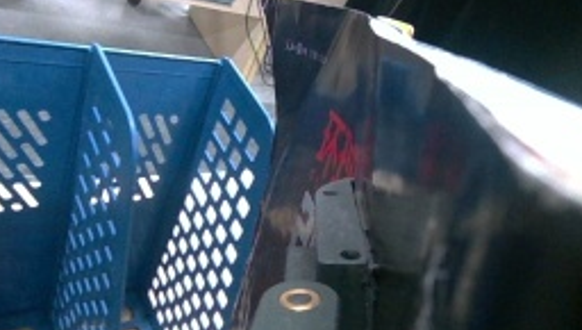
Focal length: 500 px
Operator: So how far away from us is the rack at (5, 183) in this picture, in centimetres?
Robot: 32.3 centimetres.
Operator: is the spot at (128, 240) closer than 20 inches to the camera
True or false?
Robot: True.
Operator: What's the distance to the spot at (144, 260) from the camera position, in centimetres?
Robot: 44.5 centimetres.
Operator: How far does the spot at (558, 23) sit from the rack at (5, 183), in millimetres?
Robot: 1632 millimetres.
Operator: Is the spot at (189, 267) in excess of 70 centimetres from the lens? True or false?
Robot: False.
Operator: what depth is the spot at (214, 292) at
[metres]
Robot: 0.360 metres.
